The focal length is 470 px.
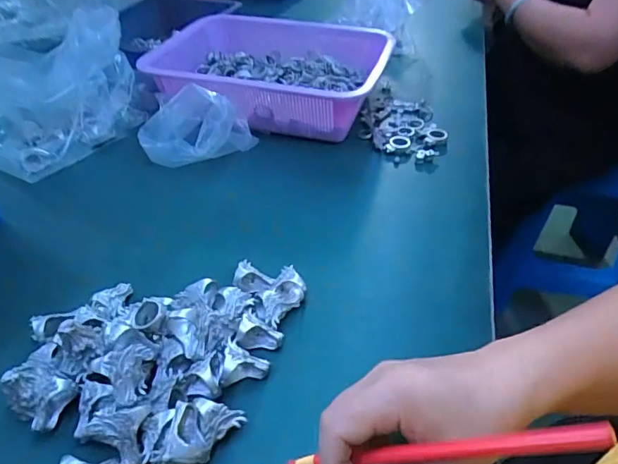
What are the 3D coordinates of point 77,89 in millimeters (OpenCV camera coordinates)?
(-287, -177, 587)

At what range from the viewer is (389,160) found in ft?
1.849

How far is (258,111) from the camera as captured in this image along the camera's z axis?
59.2 centimetres

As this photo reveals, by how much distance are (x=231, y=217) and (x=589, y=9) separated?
59.5cm

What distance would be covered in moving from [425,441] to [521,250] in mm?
918

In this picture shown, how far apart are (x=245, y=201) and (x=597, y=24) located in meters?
0.573

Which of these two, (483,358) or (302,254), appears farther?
(302,254)

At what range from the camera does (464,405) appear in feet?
0.813

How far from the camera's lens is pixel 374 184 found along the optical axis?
56.0 cm

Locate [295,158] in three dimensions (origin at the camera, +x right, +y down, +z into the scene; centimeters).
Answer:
(-1.7, -9.2, 58.9)

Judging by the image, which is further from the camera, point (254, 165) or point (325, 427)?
point (254, 165)

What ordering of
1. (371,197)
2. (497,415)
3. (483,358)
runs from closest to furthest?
(497,415) < (483,358) < (371,197)

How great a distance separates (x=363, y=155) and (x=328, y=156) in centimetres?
4.5

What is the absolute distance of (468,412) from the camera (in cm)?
24.7

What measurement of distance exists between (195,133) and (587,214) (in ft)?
4.138

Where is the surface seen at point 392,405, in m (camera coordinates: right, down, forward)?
(0.043, 0.090, 0.248)

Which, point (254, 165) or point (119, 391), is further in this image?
point (254, 165)

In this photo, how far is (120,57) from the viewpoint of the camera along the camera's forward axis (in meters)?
0.624

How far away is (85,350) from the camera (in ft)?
1.093

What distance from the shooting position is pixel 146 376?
0.341 m

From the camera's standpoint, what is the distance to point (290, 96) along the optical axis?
21.59 inches

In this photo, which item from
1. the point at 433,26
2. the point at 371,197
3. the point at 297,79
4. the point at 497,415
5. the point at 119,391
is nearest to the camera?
the point at 497,415

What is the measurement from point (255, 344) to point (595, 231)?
54.99 inches
